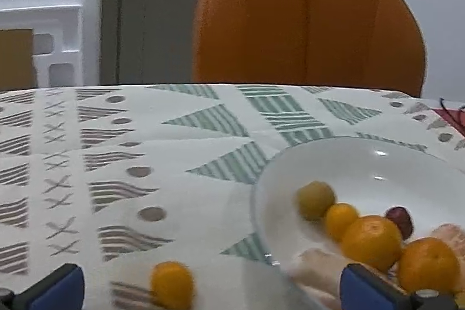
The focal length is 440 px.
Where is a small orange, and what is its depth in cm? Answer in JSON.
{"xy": [171, 280], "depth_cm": 22.8}
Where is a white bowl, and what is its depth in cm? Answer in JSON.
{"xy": [373, 177], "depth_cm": 33.0}
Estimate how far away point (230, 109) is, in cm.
44.5
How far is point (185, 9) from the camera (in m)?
1.61
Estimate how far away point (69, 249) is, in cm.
25.4
